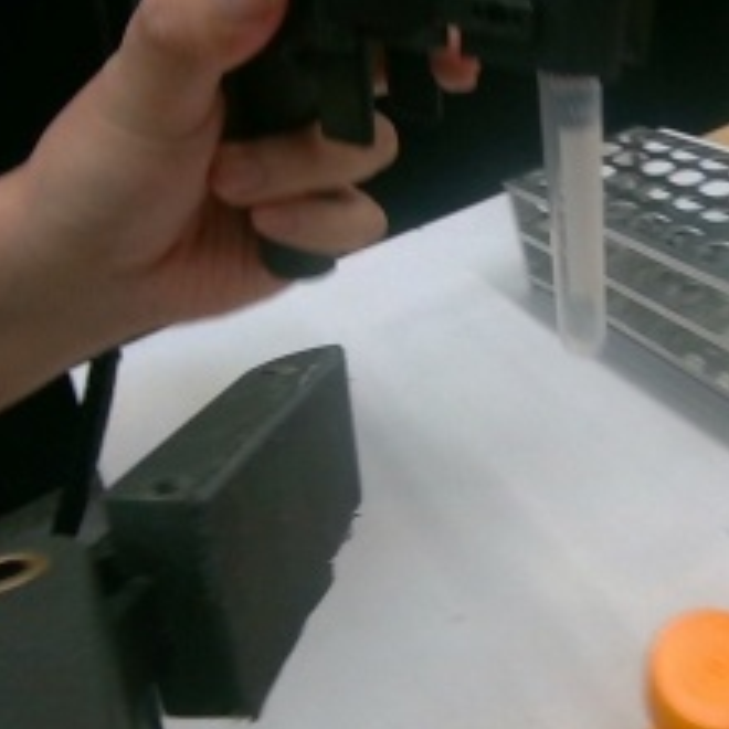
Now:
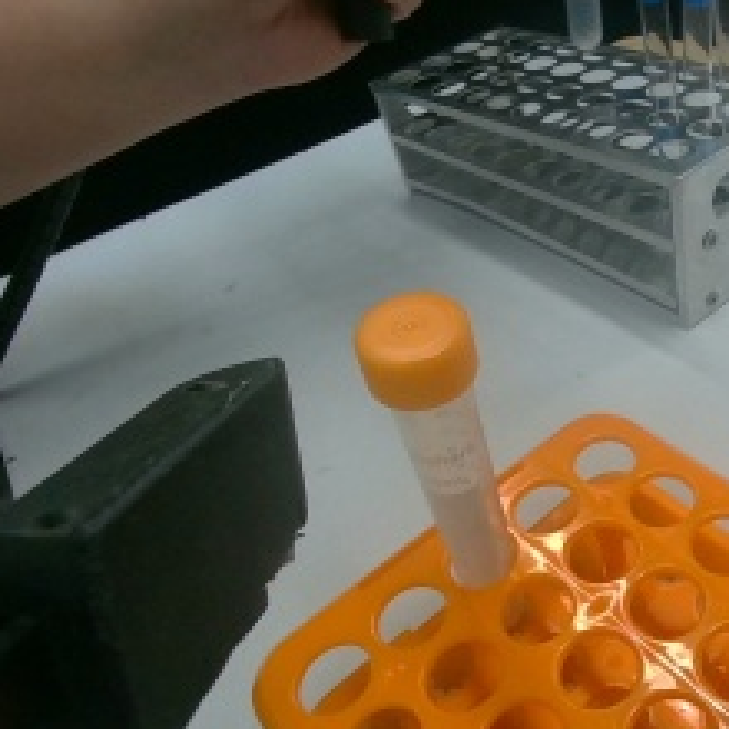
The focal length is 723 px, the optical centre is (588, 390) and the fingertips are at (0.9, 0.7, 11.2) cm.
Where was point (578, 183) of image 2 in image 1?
[728, 316]
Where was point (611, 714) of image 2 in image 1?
out of view
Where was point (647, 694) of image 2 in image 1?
out of view
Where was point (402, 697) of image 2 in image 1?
out of view
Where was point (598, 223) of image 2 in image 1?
out of view
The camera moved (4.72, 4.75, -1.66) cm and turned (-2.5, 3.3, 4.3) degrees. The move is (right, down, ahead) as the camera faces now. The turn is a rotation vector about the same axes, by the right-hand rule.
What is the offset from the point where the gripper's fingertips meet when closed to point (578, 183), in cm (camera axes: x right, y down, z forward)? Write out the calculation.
Match in image 1: (728, 316)
Lens distortion: small
With the camera's turn undone = (728, 316) rotated by (2.5, -3.3, -4.3) degrees = (679, 276)
Shift in x = 679 − 578 = 101 px
Pixels from centre = 679 − 588 = 91 px
Depth = (focal length × move right − pixels from centre × move ahead) ÷ shift = (723 × 4.72 − 91 × (-1.66)) ÷ 101 = (3412.56 − (-151.06)) ÷ 101 = 3563.62 ÷ 101 = 35.3 cm
Right of the camera = (x − centre x) × depth ÷ focal length = (578 − 588) × 35.3 ÷ 723 = -0.5 cm
Down from the camera = (y − centre y) × depth ÷ focal length = (183 − 390) × 35.3 ÷ 723 = -10.1 cm
Offset = (right, down, depth) − fingertips = (-0.5, -10.1, 35.3) − (0.9, 0.7, 11.2) = (-1.4, -10.8, 24.1) cm
Is that point where the fingertips would close? no
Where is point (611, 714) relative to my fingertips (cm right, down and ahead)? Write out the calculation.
Match in image 1: out of view, so can't triangulate
Estimated depth ≈ 15.3 cm
Right of the camera = (x − centre x) × depth ÷ focal length = (611 − 588) × 15.3 ÷ 723 = 0.5 cm
Down from the camera = (y − centre y) × depth ÷ focal length = (714 − 390) × 15.3 ÷ 723 = 6.9 cm
Offset = (right, down, depth) − fingertips = (0.5, 6.9, 15.3) − (0.9, 0.7, 11.2) = (-0.4, 6.2, 4.1) cm
Is that point where the fingertips would close? no
